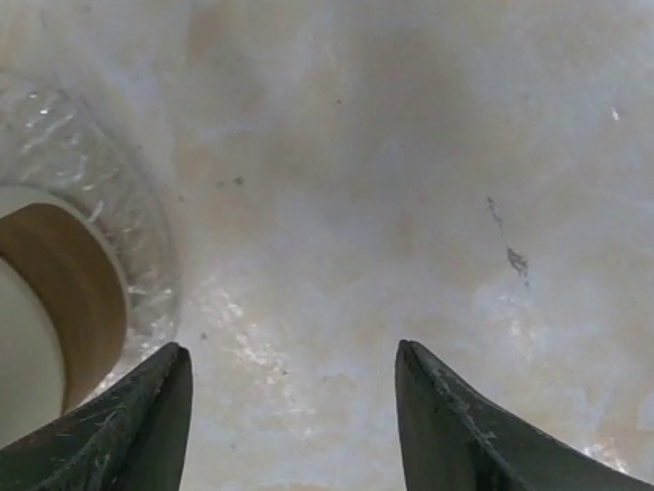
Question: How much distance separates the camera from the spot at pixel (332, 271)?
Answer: The distance from the camera to the spot at pixel (332, 271) is 18.6 centimeters.

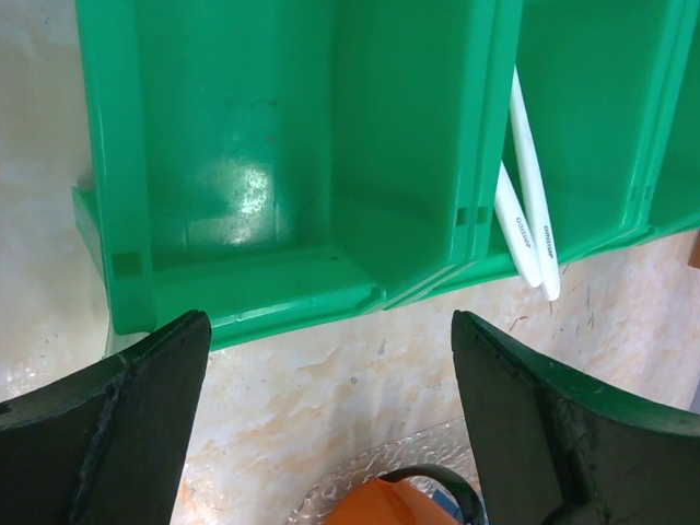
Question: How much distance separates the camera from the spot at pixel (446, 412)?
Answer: The distance from the camera to the spot at pixel (446, 412) is 33.8 centimeters.

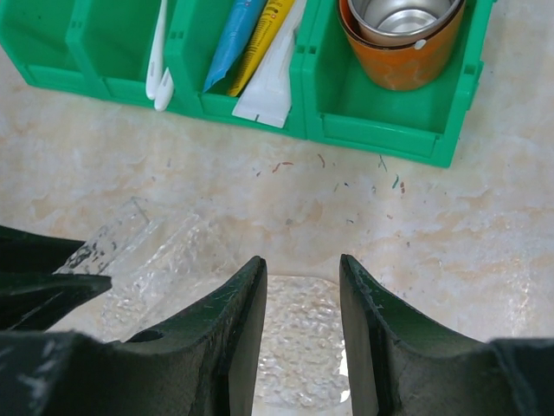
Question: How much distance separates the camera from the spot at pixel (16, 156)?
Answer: The distance from the camera to the spot at pixel (16, 156) is 51.3 centimeters.

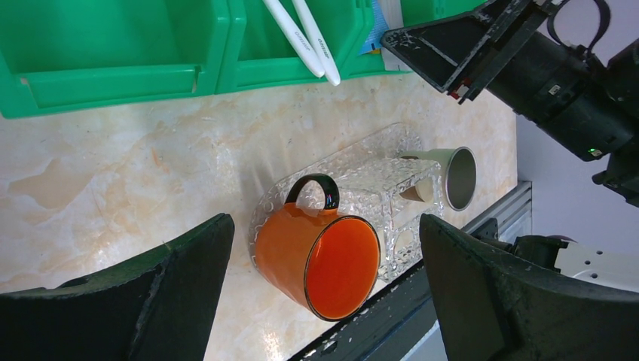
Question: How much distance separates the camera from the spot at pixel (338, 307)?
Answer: The distance from the camera to the spot at pixel (338, 307) is 28.0 centimeters.

